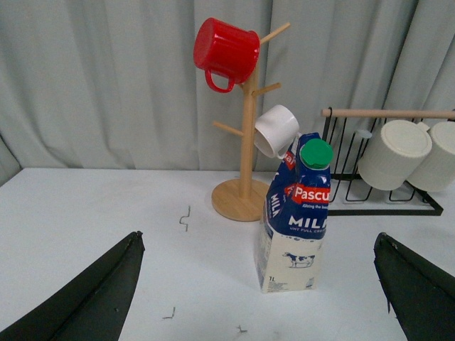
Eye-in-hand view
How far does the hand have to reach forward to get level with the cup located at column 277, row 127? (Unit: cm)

36.5 centimetres ahead.

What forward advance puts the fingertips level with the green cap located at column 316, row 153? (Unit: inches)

Roughly 6.9 inches.

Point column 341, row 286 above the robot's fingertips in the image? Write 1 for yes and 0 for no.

0.

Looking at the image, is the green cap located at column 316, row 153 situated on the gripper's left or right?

Right, I think.

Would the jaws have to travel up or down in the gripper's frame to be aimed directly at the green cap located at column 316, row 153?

Go down.

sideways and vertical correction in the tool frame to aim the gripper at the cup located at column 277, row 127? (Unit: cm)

Move the gripper 7.4 centimetres to the right and 9.6 centimetres down.

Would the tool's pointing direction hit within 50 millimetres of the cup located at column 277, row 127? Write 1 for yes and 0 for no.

0

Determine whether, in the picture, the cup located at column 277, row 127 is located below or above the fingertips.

In the picture, the cup located at column 277, row 127 is above the fingertips.

